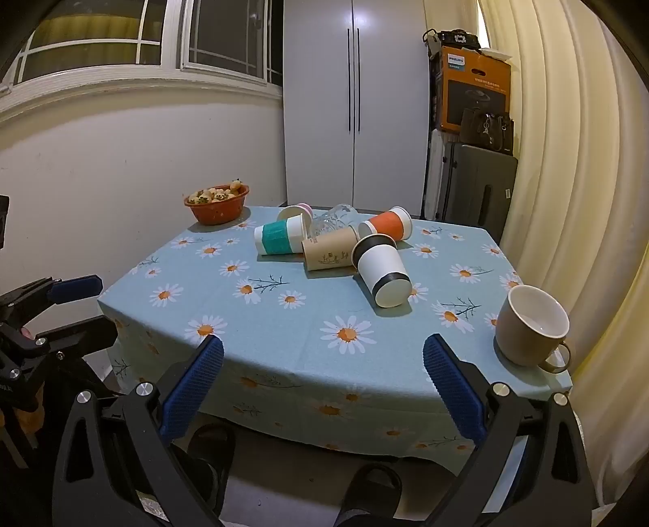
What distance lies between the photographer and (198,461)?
0.369 meters

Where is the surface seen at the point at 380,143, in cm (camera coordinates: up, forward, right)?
(83.9, 147.6, 39.1)

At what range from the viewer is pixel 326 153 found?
1603 millimetres

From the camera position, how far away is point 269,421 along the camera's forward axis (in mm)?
346

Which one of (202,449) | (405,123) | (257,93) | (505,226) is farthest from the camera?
(405,123)

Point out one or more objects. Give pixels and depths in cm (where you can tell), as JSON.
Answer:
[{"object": "black-and-white cup", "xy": [383, 269], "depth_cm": 31.9}, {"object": "pink cup", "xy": [295, 212]}, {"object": "clear glass", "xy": [335, 217]}, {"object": "orange cup", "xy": [387, 224], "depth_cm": 45.8}, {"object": "teal-banded cup", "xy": [280, 234], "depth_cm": 42.7}, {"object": "beige mug", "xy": [531, 326]}]

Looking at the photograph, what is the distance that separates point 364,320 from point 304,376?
0.112 meters

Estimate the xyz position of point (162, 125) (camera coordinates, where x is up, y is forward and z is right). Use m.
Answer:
(0.520, 0.650, -0.576)

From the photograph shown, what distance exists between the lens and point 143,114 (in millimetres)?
550

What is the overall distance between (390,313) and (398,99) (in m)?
1.554

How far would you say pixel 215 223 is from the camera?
59.8 cm

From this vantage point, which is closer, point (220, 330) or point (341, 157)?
point (220, 330)

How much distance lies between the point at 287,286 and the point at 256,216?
34.0cm

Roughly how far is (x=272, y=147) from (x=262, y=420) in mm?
1637

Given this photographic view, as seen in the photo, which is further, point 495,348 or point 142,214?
point 142,214

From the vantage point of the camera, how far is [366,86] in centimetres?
128.0

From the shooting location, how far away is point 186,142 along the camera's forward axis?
2.637ft

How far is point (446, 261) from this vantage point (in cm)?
43.6
